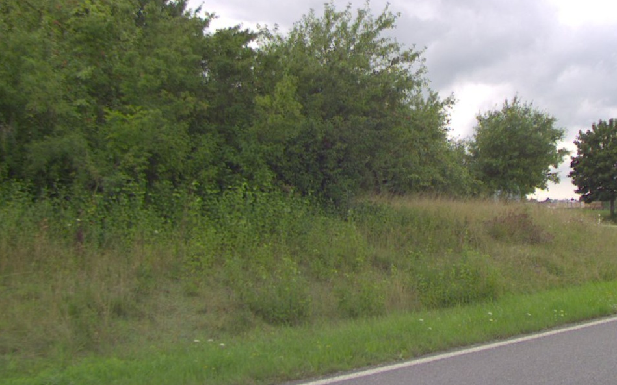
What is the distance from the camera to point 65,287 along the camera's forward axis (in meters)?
9.08

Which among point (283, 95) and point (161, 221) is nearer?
point (161, 221)

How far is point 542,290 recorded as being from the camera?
13785 millimetres

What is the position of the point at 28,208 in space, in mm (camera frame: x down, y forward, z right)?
(263, 10634, -4490)

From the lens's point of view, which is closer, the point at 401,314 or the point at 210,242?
the point at 401,314

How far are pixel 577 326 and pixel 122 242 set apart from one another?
742cm

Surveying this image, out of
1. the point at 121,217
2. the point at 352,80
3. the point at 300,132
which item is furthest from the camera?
the point at 352,80

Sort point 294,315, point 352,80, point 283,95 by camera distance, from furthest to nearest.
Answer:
point 352,80, point 283,95, point 294,315

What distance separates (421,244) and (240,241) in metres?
5.24

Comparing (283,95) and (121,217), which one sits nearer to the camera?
(121,217)

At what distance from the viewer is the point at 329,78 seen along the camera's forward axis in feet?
55.0

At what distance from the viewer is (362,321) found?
995 cm

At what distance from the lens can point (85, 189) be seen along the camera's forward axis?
1225 cm

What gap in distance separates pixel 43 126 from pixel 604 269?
45.4 ft

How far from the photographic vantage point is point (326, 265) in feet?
42.9

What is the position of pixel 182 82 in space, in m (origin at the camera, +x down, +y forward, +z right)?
(-2.34, 14.55, -2.77)

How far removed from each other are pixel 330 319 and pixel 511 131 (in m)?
28.6

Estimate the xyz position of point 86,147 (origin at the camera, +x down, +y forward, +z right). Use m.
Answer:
(-0.86, 13.10, -4.39)

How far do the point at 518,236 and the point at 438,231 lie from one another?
3.06 meters

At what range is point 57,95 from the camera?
13.6 meters

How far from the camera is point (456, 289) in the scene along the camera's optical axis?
12612 mm

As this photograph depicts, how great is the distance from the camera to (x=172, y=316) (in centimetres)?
951

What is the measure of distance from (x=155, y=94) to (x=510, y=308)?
8226mm
